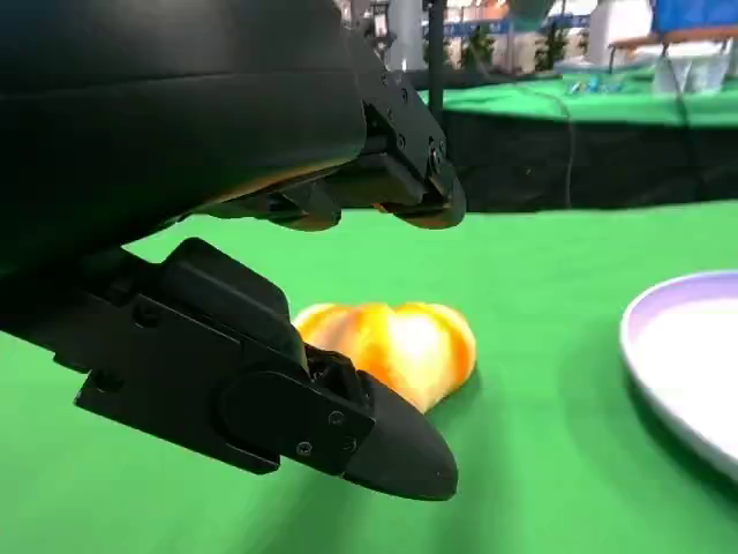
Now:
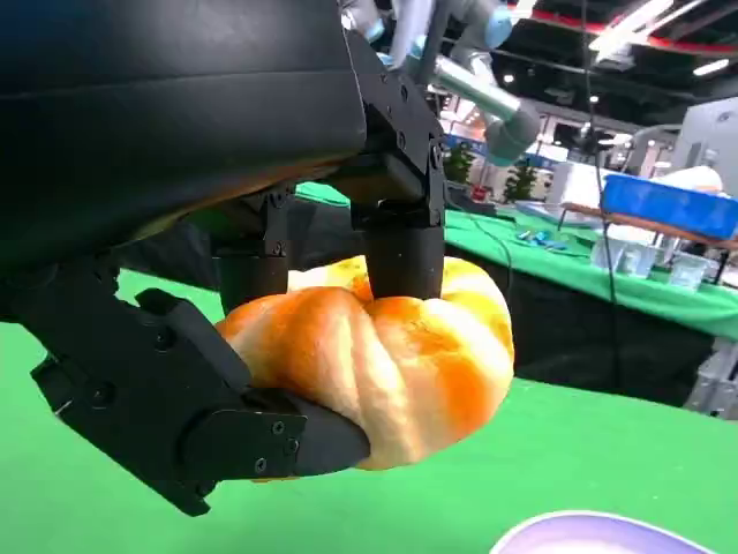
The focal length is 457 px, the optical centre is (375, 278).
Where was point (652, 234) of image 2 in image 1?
[717, 42]
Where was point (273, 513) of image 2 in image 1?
hidden
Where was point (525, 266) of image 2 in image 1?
[585, 115]
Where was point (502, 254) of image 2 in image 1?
[558, 110]
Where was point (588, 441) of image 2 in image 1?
[688, 243]
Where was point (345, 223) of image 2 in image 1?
hidden
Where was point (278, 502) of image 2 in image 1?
hidden
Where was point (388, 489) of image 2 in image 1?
[515, 308]
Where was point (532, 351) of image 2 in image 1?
[608, 199]
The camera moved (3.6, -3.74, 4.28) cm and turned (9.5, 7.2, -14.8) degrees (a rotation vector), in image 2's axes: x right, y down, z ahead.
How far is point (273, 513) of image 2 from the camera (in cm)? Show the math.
Same point in image 1: hidden, so can't triangulate
Depth ~ 24.5 cm
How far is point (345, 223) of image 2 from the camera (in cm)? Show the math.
Same point in image 1: hidden, so can't triangulate
Depth ~ 78.7 cm
